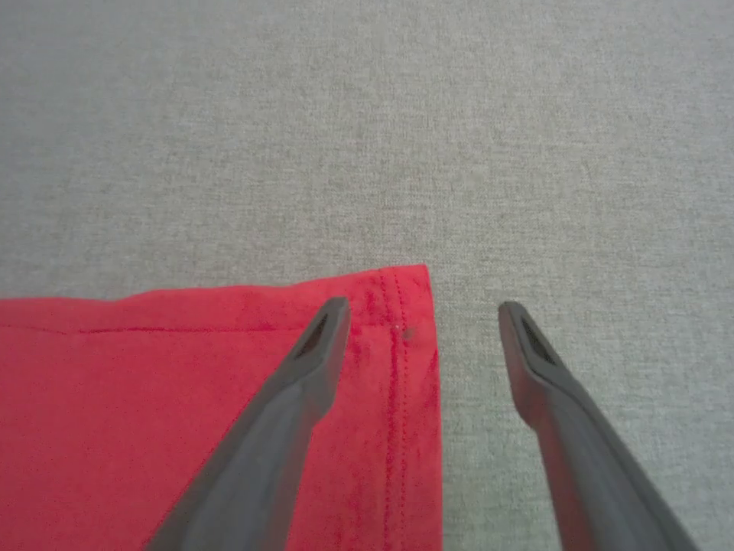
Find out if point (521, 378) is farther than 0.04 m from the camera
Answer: Yes
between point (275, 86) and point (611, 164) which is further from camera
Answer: Point (275, 86)
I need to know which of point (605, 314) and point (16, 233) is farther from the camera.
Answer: Point (16, 233)
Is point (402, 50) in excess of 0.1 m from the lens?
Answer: Yes
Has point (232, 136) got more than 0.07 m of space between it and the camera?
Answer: Yes
